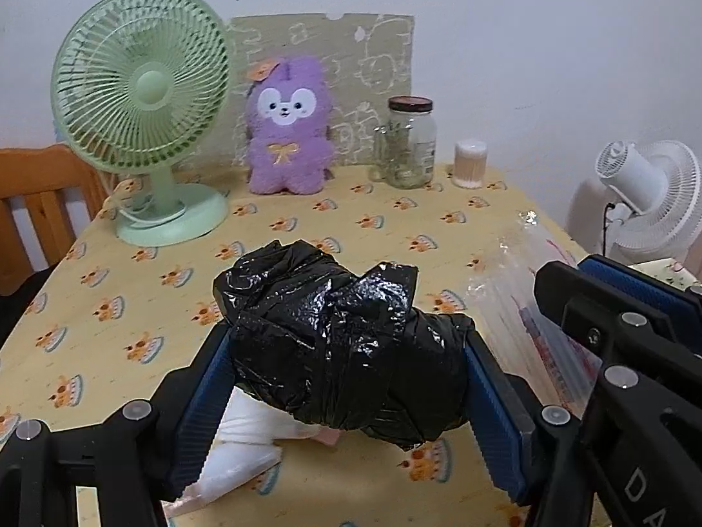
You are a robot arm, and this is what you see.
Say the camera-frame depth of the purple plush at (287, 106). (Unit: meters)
Roughly 0.584 m from the viewpoint.
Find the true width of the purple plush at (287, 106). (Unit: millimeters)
125 mm wide.
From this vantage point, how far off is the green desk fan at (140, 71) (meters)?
About 0.350 m.
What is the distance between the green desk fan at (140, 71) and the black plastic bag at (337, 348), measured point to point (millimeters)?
Approximately 380 mm.
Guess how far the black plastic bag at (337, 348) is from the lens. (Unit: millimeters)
Around 100 mm.
